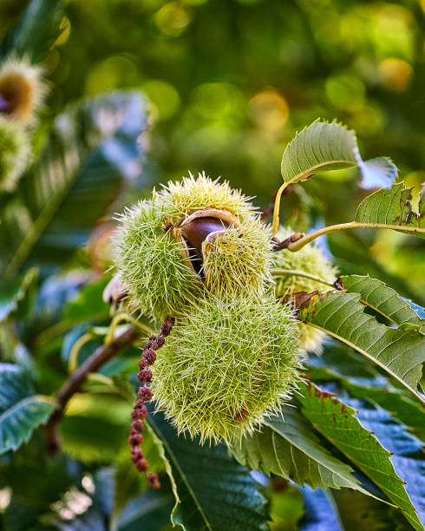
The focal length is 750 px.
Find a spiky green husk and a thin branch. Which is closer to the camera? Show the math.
Spiky green husk: at (226, 366), depth ≈ 27.8 cm
Thin branch: at (81, 378), depth ≈ 38.3 cm
Compare the depths: 27.8 < 38.3
Answer: spiky green husk
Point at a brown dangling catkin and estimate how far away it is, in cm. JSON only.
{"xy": [146, 397], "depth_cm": 25.2}
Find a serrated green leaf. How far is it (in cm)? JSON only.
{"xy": [293, 454], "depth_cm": 31.0}
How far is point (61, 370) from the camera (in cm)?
48.6
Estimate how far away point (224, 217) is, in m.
0.305
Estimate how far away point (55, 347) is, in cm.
47.0
